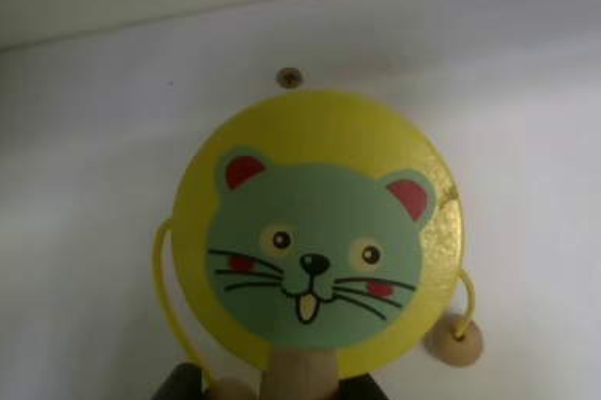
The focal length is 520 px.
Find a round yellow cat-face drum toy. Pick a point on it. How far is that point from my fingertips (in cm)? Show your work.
Where the fingertips would meet: pixel (272, 376), depth ≈ 9.9 cm
Round yellow cat-face drum toy: pixel (317, 221), depth ≈ 8.5 cm
Ahead = object depth - fingertip depth = 8.5 - 9.9 = -1.4 cm
Right of the fingertips ≈ 0.7 cm
Down from the fingertips ≈ -3.0 cm
Total distance = √(ahead² + right² + down²) = √((-1.4)² + 0.7² + (-3.0)²) = 3.4 cm
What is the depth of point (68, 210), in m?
0.134
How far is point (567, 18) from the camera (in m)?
0.163
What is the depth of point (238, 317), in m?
0.087
